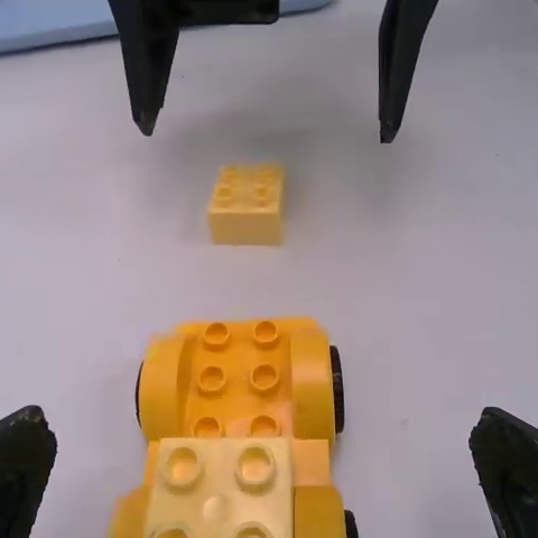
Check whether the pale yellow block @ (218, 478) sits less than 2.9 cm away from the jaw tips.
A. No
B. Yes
B
